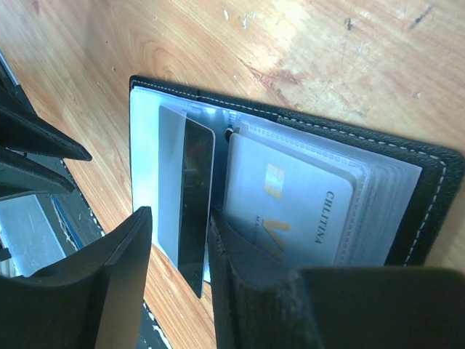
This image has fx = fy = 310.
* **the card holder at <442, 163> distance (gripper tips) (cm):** 10.1
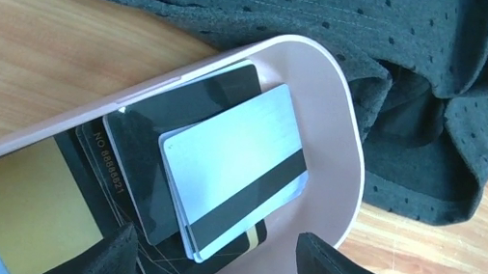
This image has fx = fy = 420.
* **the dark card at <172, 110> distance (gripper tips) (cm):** 5.4
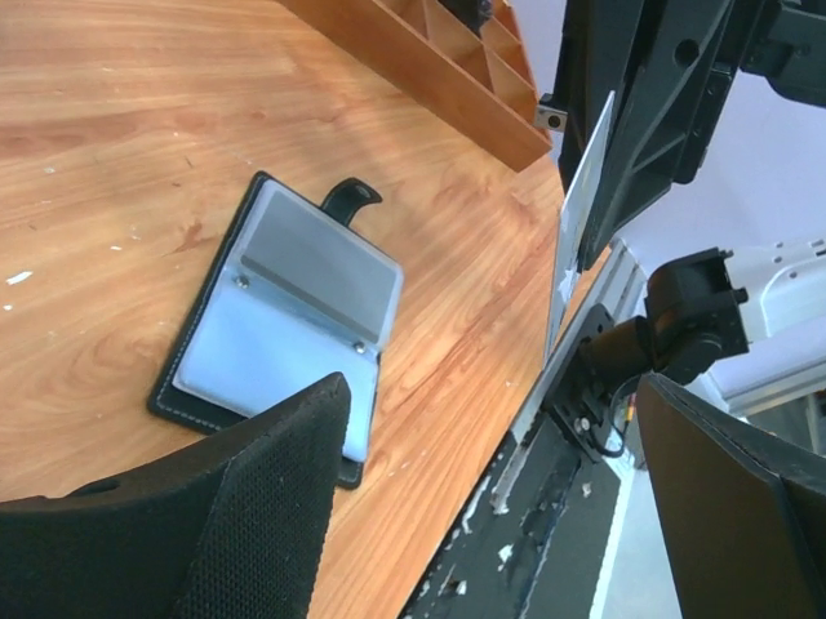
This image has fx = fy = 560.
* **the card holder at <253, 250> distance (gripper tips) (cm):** 18.1
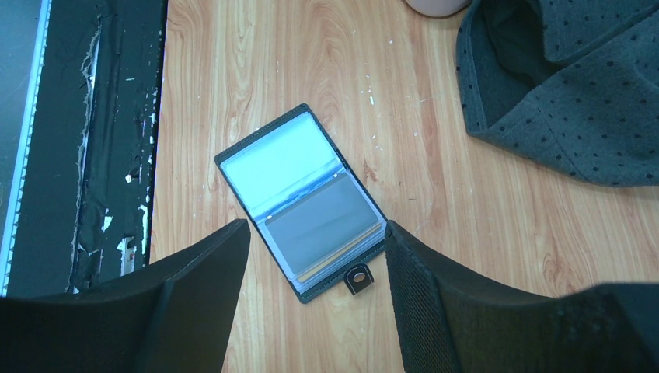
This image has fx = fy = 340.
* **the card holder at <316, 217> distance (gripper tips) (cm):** 14.1
